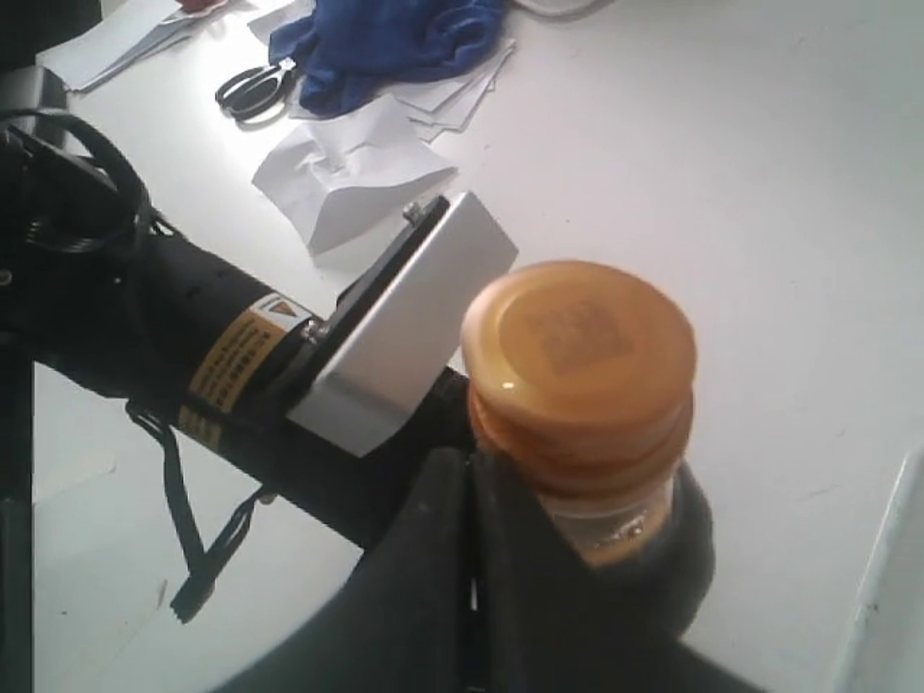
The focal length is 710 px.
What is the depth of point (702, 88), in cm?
54.0
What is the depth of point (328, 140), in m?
0.56
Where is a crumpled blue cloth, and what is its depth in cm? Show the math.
Location: (397, 35)
Edges: (269, 59), (487, 59)
Size in pixels = 487 - 269 = 218 px
Real size ≈ 20.5 cm
Depth = focal length * real size / size in pixels = 710 * 20.5 / 218 = 66.8 cm
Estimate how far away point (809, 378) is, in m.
0.38
